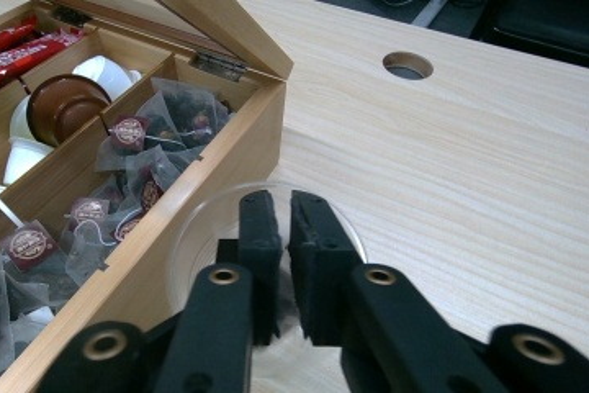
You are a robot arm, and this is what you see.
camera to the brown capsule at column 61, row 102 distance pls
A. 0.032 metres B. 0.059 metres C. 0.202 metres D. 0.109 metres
C
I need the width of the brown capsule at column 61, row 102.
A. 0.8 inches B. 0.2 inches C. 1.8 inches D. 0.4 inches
C
